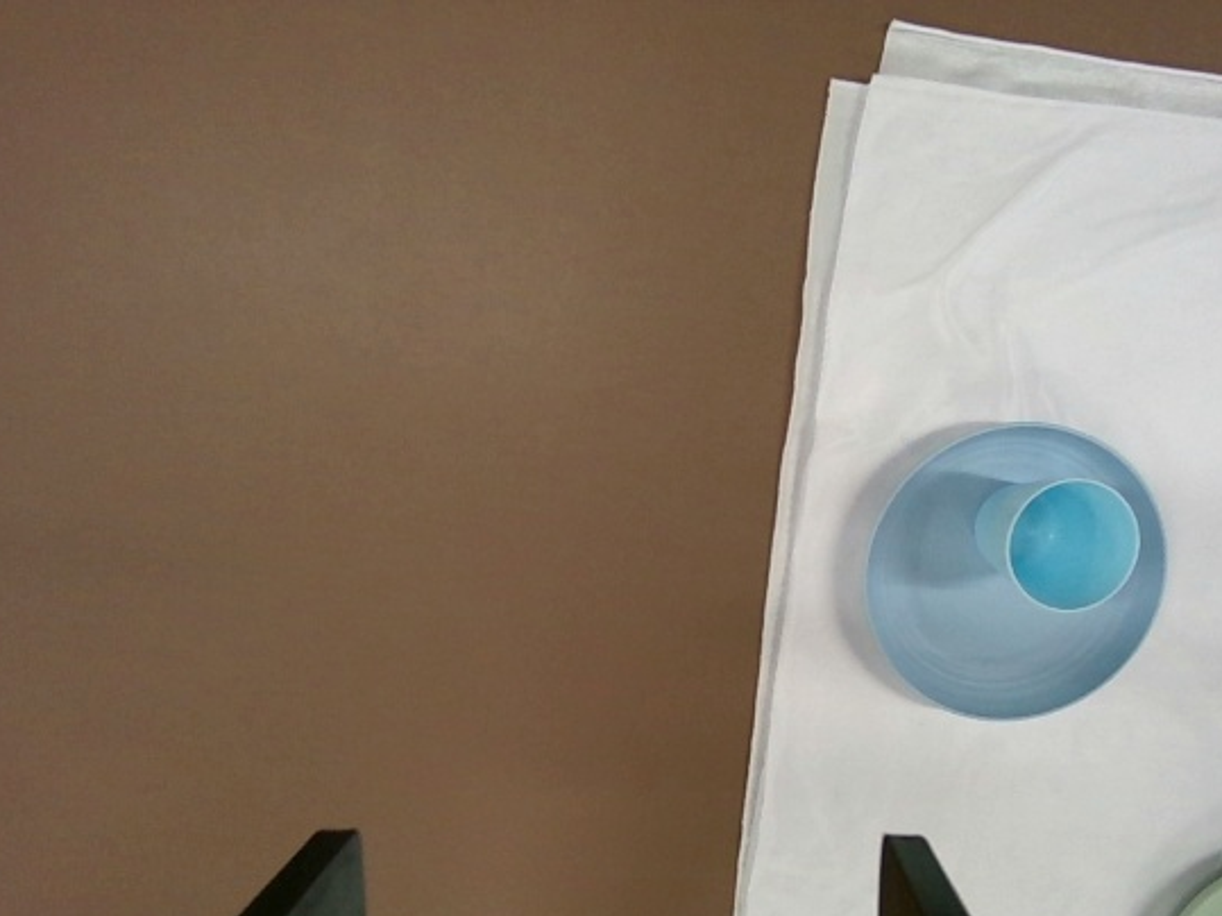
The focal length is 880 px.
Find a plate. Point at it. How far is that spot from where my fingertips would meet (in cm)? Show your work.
Where the fingertips would meet: at (620, 886), depth ≈ 16.4 cm
Plate: at (942, 613), depth ≈ 58.4 cm
Forward = object depth - fingertip depth = 58.4 - 16.4 = 42.0 cm
Right of the fingertips ≈ 18.7 cm
Down from the fingertips ≈ -2.3 cm
Total distance = √(forward² + right² + down²) = √(42.0² + 18.7² + (-2.3)²) = 46.0 cm
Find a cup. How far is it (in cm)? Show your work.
Pixel: (1071, 545)
Edge pixels: (978, 545), (1139, 545)
Span in the image = 1139 - 978 = 161 px
Actual span ≈ 9.1 cm
Depth = focal length × actual span / span in the image = 880 × 9.1 / 161 = 49.7 cm
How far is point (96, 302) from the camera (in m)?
0.548
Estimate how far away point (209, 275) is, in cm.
54.6
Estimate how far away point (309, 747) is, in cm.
61.2
